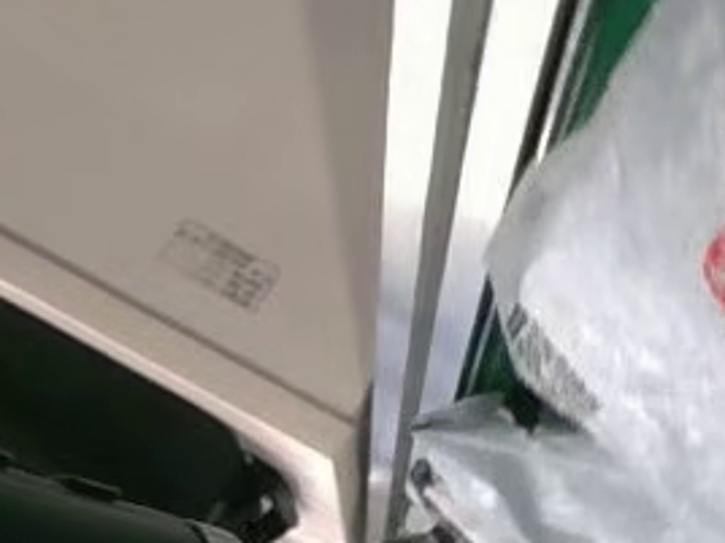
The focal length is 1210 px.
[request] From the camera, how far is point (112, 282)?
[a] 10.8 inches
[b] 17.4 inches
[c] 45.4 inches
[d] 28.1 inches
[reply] d
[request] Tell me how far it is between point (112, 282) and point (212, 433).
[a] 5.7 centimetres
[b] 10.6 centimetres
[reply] b
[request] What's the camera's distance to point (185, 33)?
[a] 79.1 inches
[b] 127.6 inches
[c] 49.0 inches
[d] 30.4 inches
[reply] d
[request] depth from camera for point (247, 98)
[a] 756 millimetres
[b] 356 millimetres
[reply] a
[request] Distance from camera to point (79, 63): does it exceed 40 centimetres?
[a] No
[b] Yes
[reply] b
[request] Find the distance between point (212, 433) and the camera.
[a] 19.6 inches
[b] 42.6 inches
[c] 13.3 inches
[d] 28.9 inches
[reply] d
